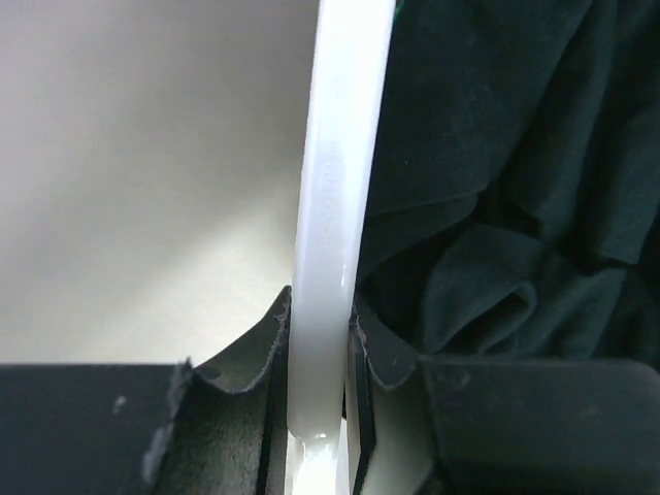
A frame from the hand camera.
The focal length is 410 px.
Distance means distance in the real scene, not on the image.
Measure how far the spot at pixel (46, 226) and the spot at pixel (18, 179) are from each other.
0.026 metres.
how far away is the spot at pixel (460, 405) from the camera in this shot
0.033 metres.
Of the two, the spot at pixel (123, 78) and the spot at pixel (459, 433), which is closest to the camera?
The spot at pixel (459, 433).
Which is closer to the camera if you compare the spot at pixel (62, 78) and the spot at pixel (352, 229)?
The spot at pixel (352, 229).
